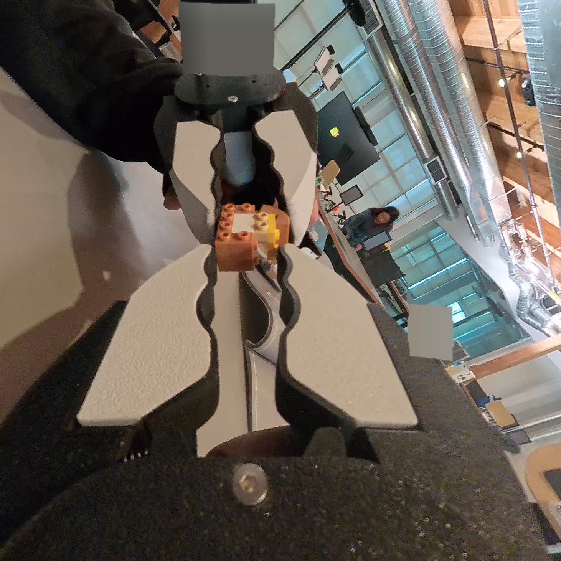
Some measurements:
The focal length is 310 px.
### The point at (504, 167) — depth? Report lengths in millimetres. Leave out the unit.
5187

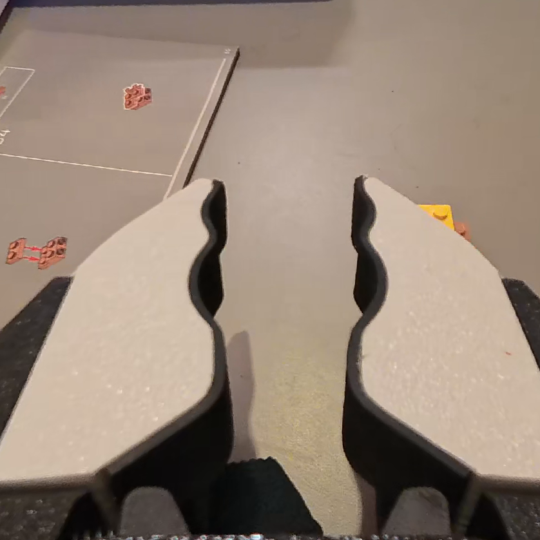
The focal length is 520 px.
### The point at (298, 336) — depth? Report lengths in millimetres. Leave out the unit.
187

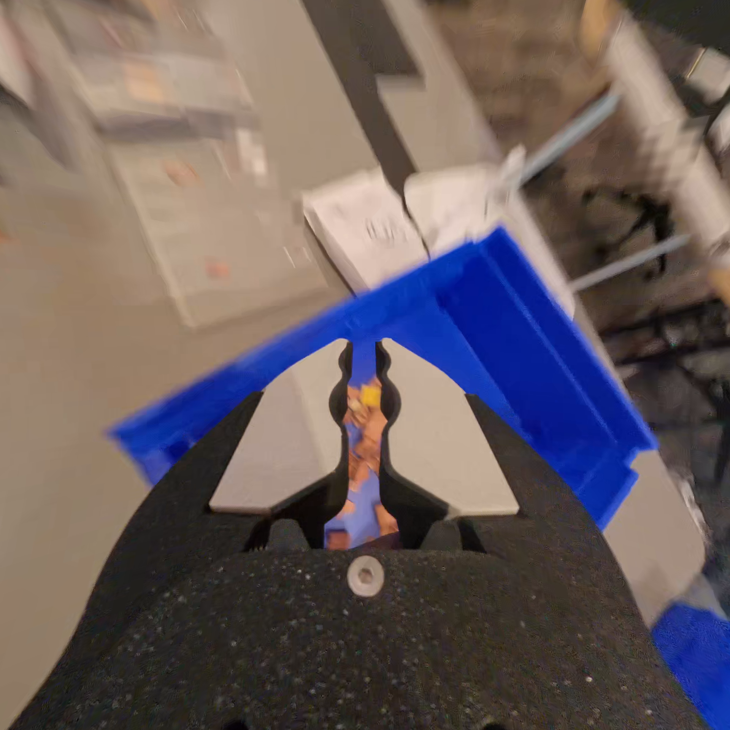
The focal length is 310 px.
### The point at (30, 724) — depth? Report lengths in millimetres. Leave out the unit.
38

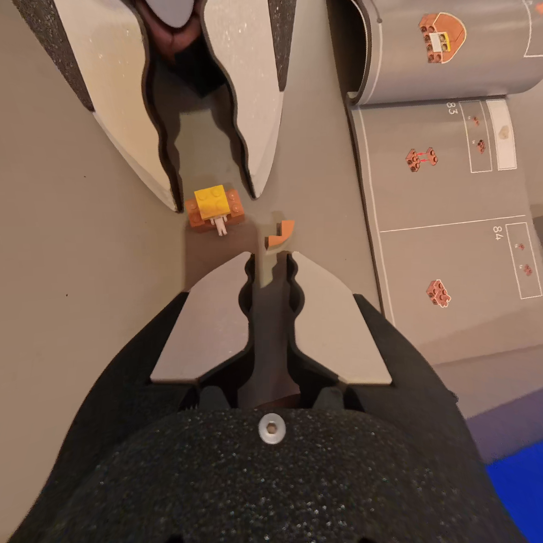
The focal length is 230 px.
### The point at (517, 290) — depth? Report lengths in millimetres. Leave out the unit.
164

